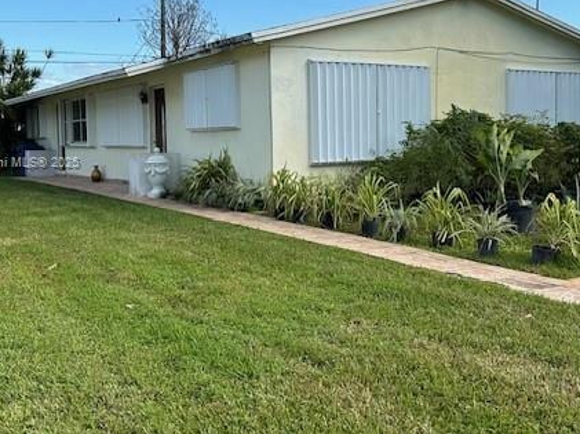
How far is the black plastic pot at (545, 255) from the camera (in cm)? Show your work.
Edges: (531, 254), (559, 254)
Actual size ≈ 26.6 cm
Size in pixels = 559 - 531 = 28 px
Focal length ≈ 690 px
Depth = focal length · actual size / size in pixels = 690 · 26.6 / 28 = 655.5 cm
